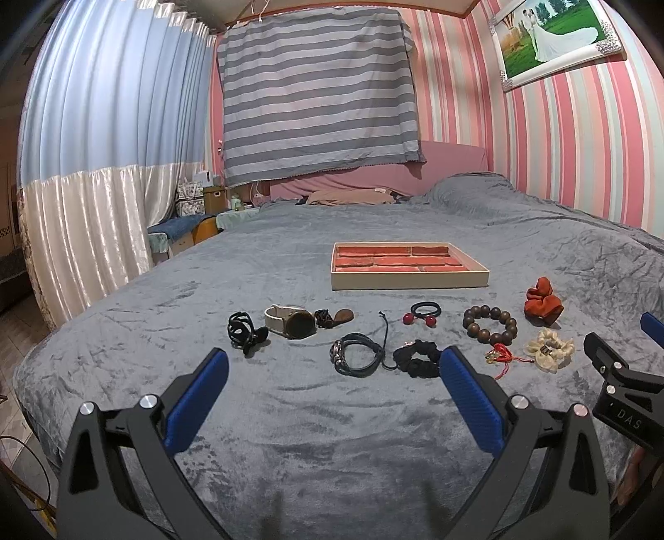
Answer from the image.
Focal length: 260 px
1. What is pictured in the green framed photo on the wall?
The frame is white, not green; it shows someone in a white wedding dress.
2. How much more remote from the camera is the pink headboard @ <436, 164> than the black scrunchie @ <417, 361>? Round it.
approx. 169 cm
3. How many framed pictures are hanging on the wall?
One
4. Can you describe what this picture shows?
A bedroom with a grey-covered bed on which bracelets, hair ties, a small pouch and a shallow box are laid out, with black and blue gripper jaws in the foreground.
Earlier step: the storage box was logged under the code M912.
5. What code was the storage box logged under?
M912
